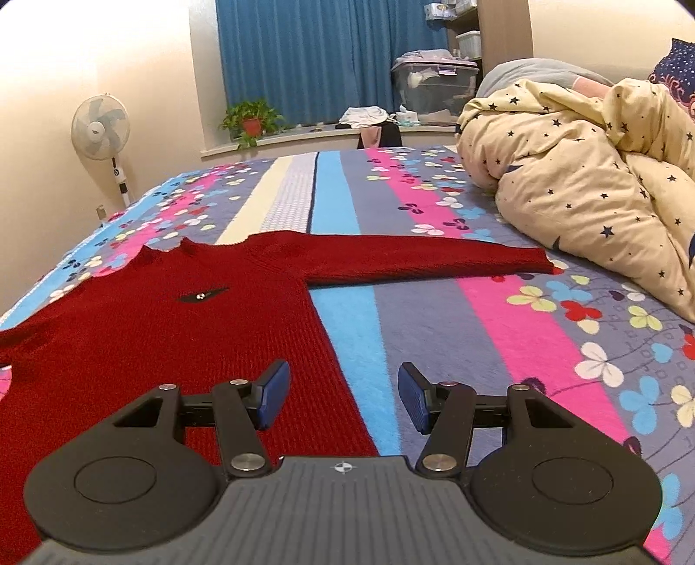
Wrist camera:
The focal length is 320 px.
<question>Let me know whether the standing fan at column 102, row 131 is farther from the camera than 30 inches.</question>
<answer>yes</answer>
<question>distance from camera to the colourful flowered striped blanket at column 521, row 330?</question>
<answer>about 13.8 inches</answer>
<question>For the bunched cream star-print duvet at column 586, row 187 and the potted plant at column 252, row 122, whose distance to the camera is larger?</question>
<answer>the potted plant</answer>
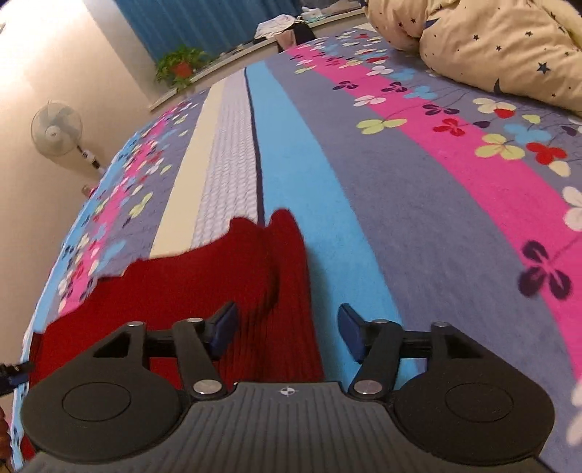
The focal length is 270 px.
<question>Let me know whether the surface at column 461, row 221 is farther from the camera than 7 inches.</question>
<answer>yes</answer>
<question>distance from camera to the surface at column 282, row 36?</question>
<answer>about 56.4 inches</answer>
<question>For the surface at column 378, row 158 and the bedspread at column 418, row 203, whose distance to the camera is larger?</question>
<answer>the surface at column 378, row 158</answer>
